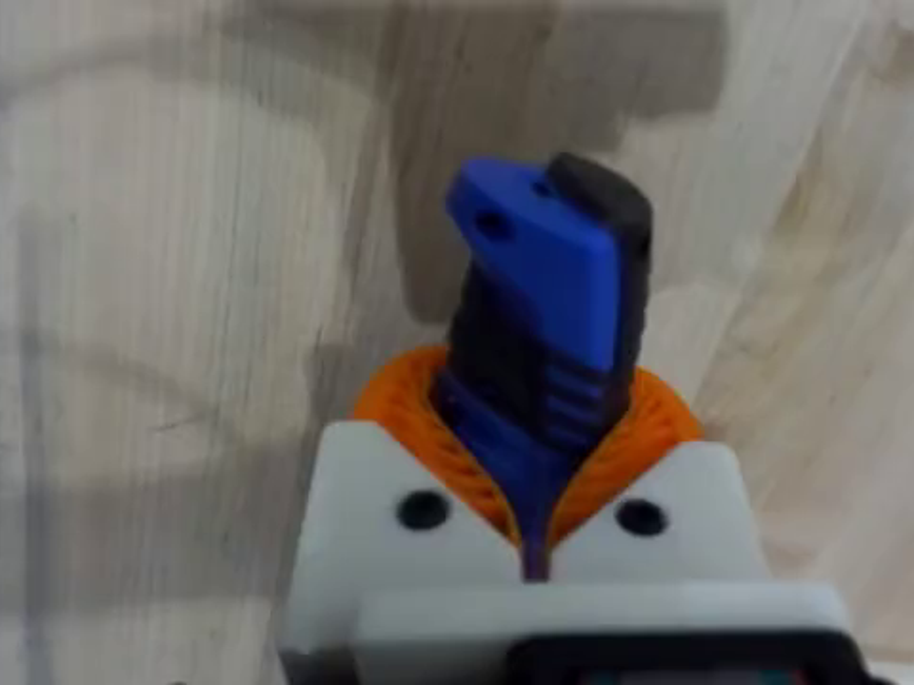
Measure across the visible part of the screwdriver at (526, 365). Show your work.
Actual size: about 4.7 cm
Edge pixels: (446, 360), (633, 373)
Size in the image = sqrt((633 - 446)^2 + (373 - 360)^2) = 187 px
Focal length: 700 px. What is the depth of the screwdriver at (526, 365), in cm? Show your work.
Distance = focal length * actual size / size in the image = 700 * 4.7 / 187 = 17.6 cm
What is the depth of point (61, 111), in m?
0.19
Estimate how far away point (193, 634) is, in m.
0.28
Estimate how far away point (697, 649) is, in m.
0.10
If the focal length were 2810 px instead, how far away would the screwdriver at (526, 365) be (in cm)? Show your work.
Distance = focal length * actual size / size in the image = 2810 * 4.7 / 187 = 70.6 cm
